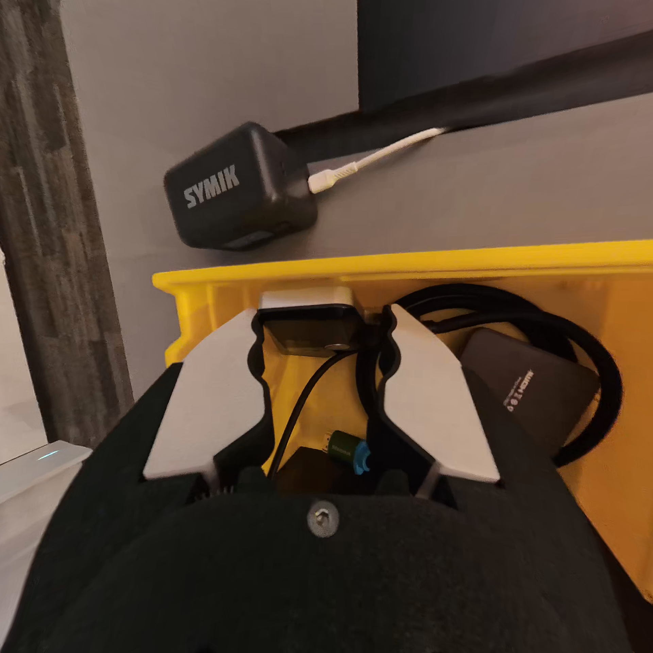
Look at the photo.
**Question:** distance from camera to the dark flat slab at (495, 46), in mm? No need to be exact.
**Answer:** 139 mm

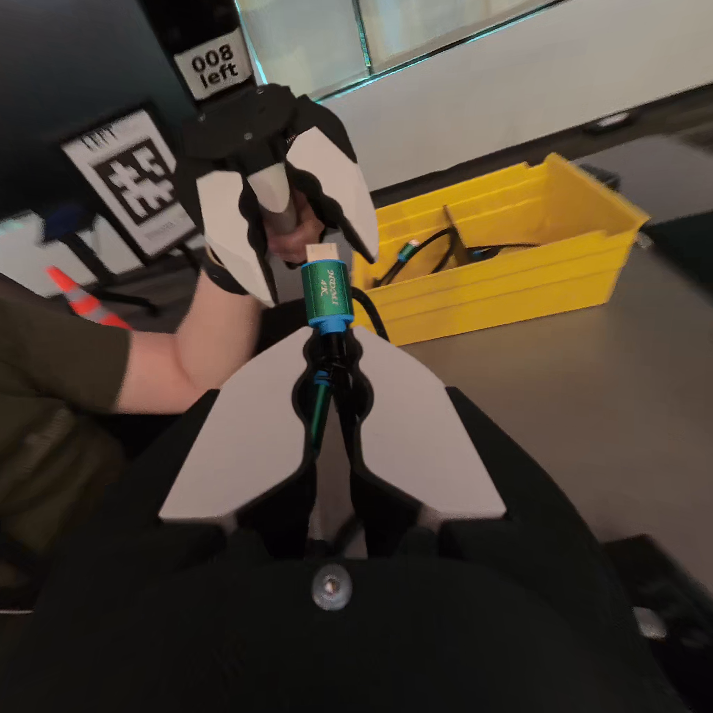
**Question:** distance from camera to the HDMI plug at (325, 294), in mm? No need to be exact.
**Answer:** 138 mm

